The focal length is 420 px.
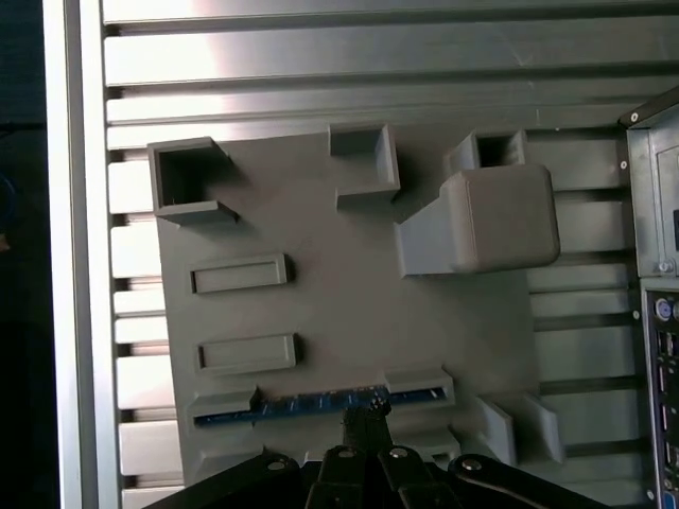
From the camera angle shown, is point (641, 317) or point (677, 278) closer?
point (677, 278)

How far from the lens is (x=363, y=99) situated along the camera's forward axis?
0.858ft

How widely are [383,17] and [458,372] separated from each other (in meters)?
0.23

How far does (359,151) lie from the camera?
248mm

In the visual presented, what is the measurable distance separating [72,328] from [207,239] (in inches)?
3.91

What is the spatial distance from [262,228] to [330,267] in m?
0.05

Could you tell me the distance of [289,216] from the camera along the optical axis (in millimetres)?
251

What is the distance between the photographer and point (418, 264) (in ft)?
0.67

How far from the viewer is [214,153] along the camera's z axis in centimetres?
22.6

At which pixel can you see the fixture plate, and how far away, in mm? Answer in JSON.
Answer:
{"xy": [350, 287], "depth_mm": 250}

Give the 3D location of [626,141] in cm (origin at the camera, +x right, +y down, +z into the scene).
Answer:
(17.9, -7.4, 25.8)

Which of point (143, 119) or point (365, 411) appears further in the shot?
point (143, 119)

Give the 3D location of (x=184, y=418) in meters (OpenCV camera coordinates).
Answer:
(-0.091, 0.094, 0.247)

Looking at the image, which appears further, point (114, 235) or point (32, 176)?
point (32, 176)

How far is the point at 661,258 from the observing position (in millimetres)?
245

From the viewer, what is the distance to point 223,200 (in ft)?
0.82

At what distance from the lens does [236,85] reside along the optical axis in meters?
0.26

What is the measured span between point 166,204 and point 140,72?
0.10 meters
